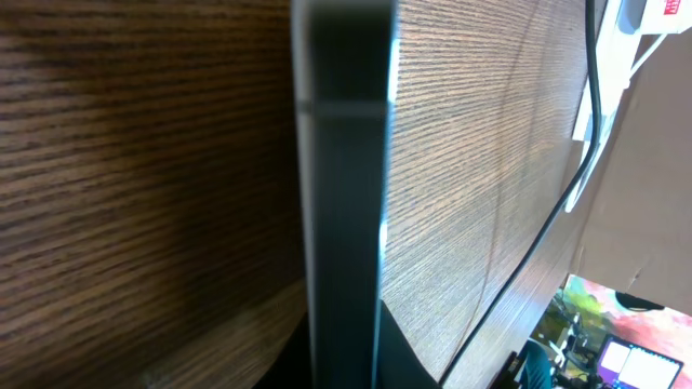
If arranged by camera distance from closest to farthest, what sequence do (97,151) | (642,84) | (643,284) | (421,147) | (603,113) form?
(97,151) < (421,147) < (603,113) < (642,84) < (643,284)

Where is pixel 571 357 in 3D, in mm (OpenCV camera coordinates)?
(1220, 878, 1881)

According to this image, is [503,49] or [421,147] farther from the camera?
[503,49]

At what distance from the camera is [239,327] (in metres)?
0.097

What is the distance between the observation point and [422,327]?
0.203 m

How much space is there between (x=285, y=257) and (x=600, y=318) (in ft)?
8.450

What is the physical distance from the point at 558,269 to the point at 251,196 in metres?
0.674

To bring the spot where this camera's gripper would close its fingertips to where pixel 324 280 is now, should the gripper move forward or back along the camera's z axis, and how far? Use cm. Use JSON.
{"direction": "back", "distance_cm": 3.9}

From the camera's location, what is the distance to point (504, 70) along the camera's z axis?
180mm

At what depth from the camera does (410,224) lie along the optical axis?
0.153 m

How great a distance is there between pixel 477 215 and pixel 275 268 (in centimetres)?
15.3

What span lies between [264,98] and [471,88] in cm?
11.2

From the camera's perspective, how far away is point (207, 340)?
0.090 meters

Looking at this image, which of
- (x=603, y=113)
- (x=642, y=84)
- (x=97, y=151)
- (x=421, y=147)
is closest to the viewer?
(x=97, y=151)

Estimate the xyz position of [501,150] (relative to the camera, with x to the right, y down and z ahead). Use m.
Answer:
(0.094, -0.027, 0.212)

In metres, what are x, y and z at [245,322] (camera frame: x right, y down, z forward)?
(-0.028, 0.036, 0.098)

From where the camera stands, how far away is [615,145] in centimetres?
65.7

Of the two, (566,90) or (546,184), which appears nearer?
(566,90)

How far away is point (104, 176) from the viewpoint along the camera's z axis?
0.062 m

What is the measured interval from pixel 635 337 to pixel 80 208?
2.679 meters

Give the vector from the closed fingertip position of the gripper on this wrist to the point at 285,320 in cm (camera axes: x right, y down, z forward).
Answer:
(-1.8, 0.6, 1.5)

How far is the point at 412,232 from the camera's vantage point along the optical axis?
0.158 meters

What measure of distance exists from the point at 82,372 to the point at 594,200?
832 mm

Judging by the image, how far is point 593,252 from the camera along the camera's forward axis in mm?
742

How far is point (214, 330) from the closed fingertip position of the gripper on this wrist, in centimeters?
3.4

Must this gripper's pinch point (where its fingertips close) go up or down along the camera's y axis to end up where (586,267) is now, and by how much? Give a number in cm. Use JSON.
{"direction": "down", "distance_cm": 12.5}

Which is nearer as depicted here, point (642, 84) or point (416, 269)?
point (416, 269)
